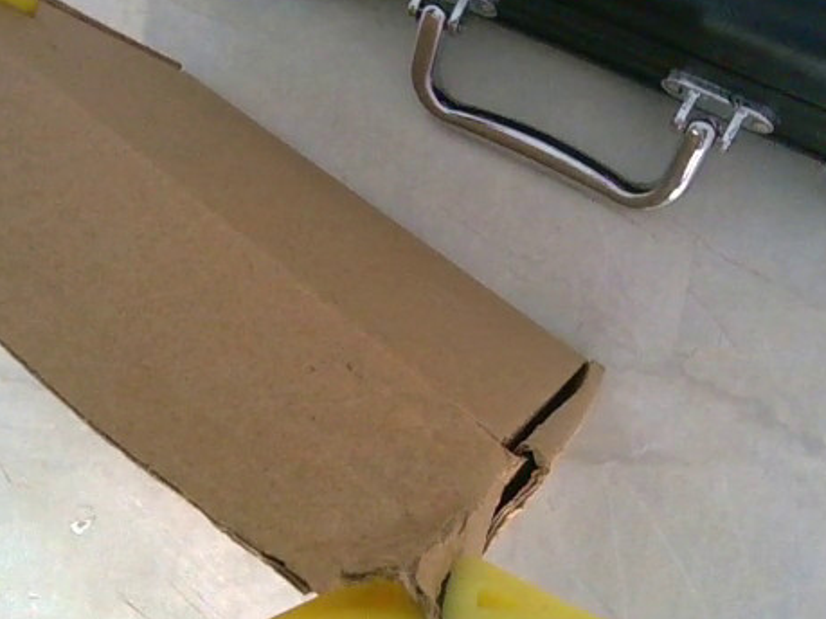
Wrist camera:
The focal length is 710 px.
Is the box at pixel (162,299)'s pixel x-coordinate greater than half the image width?
=> No
Panning which way, left or right, would be sensible if you want the box at pixel (162,299) centred in the shot?
=> Left
